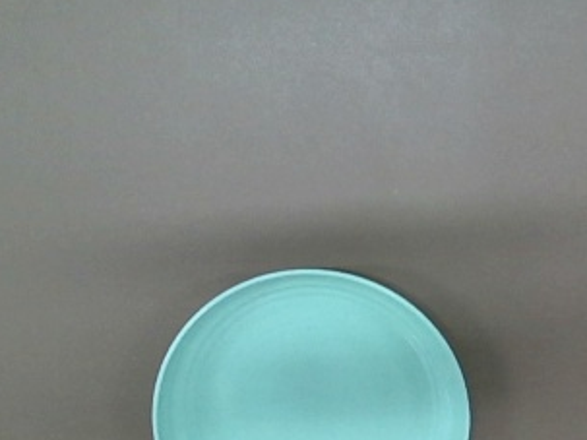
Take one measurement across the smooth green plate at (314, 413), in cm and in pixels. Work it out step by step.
Actual span ≈ 19.7 cm
Opposite edges: (154, 417), (469, 417)
Span in the image = 469 - 154 = 315 px
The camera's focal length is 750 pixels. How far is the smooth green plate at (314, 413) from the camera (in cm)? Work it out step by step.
Distance = focal length × actual span / span in the image = 750 × 19.7 / 315 = 46.9 cm
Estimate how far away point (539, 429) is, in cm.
50.0
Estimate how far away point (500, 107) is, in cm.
46.0
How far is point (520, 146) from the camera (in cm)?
46.4
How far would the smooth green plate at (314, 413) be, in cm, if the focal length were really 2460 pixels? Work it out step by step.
Distance = focal length × actual span / span in the image = 2460 × 19.7 / 315 = 153.8 cm
